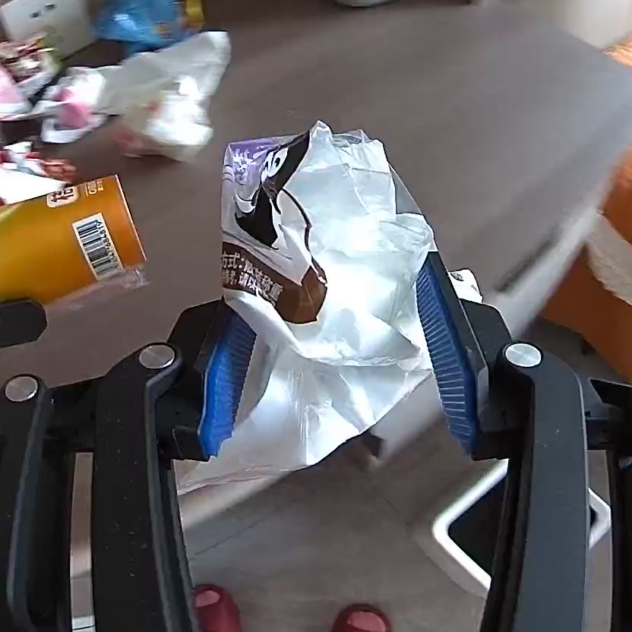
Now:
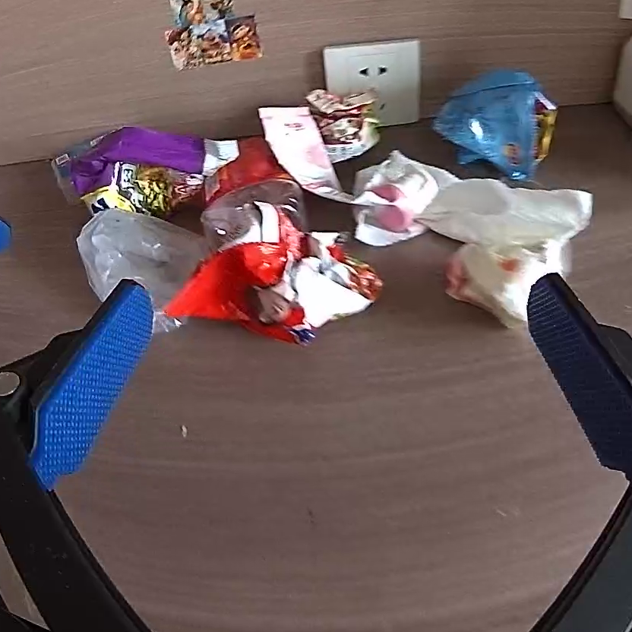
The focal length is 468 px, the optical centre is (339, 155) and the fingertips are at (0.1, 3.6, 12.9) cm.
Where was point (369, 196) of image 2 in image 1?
[45, 104]
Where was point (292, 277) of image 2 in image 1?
out of view
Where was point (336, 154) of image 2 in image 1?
[28, 89]
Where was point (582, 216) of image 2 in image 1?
[220, 51]
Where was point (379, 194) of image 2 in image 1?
[54, 99]
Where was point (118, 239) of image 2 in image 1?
out of view
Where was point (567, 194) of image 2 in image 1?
[203, 39]
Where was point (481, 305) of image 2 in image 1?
[151, 152]
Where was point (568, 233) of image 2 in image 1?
[213, 70]
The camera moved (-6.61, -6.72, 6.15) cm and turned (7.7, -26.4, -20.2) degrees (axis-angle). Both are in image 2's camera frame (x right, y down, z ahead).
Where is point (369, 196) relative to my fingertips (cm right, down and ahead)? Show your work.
Match in image 1: (45, 104)
Lens distortion: too large to triangulate
Depth: about 30.8 cm
Right of the camera = (x - centre x) * depth / focal length = (369 - 339) * 30.8 / 468 = 2.0 cm
Down from the camera = (y - centre y) * depth / focal length = (196 - 155) * 30.8 / 468 = 2.7 cm
Offset = (right, down, depth) - fingertips = (2.0, 2.7, 30.8) - (0.1, 3.6, 12.9) = (1.9, -0.9, 17.9) cm
If I closed now, would that point be between the fingertips? no
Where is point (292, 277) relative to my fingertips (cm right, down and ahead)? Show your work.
Match in image 1: out of view, so can't triangulate
Depth: about 23.3 cm
Right of the camera = (x - centre x) * depth / focal length = (292 - 339) * 23.3 / 468 = -2.3 cm
Down from the camera = (y - centre y) * depth / focal length = (277 - 155) * 23.3 / 468 = 6.1 cm
Offset = (right, down, depth) - fingertips = (-2.3, 6.1, 23.3) - (0.1, 3.6, 12.9) = (-2.4, 2.5, 10.4) cm
If I closed now, would that point be between the fingertips? no
